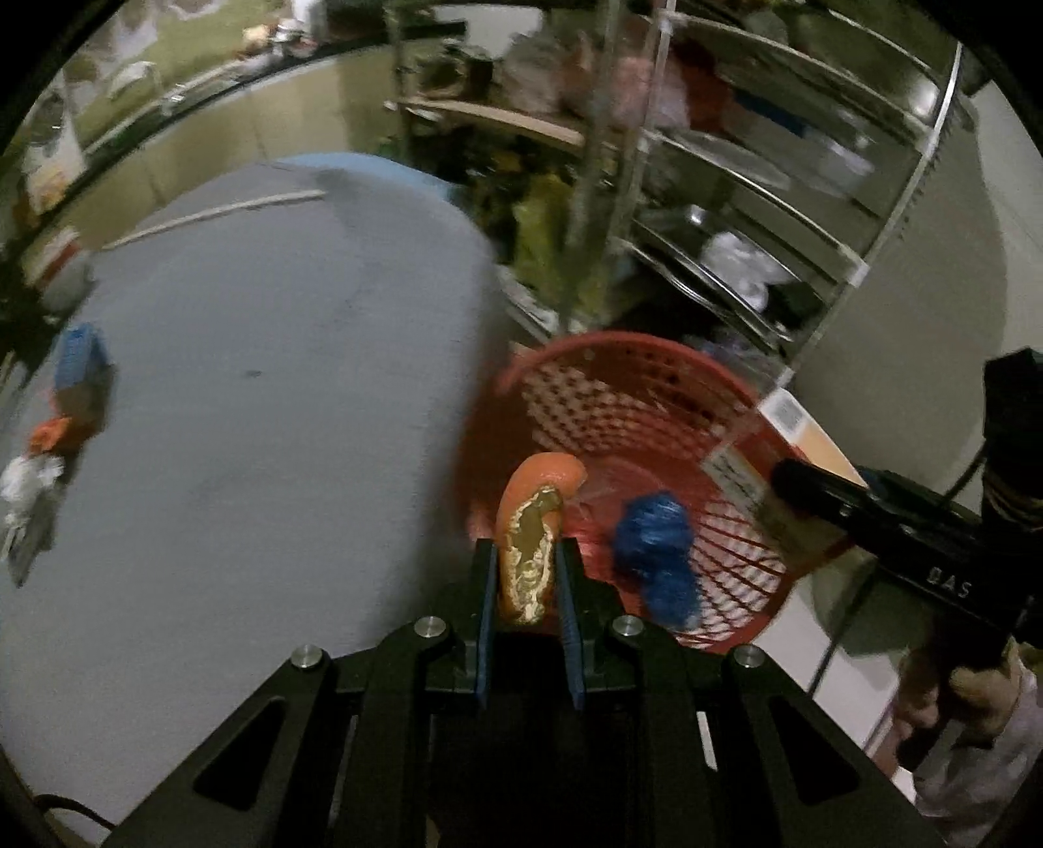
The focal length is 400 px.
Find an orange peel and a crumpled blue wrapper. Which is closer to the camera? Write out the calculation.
Orange peel: at (530, 522), depth ≈ 11.9 cm
Crumpled blue wrapper: at (656, 545), depth ≈ 28.7 cm
Comparison: 11.9 < 28.7
Answer: orange peel
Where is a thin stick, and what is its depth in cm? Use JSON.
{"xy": [216, 212], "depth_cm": 32.6}
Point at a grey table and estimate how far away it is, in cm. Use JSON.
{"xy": [261, 366], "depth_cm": 20.3}
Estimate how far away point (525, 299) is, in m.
0.819
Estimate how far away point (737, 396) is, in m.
0.280
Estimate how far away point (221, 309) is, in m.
0.231
